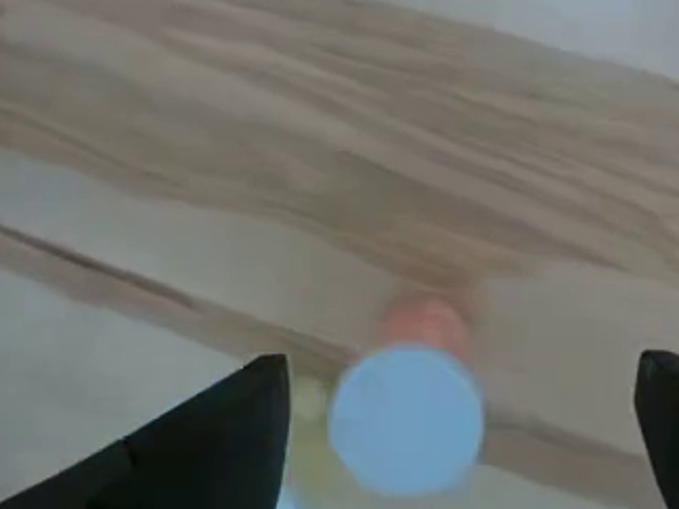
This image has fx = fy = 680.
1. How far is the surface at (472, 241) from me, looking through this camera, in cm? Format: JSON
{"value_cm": 16.9}
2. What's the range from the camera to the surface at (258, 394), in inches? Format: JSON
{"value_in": 3.5}
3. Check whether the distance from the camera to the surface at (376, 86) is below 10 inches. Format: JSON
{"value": true}
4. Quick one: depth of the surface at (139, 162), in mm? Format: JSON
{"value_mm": 183}
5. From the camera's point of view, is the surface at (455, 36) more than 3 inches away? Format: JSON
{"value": true}
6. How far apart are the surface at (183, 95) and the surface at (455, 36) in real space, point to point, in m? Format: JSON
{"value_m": 0.070}
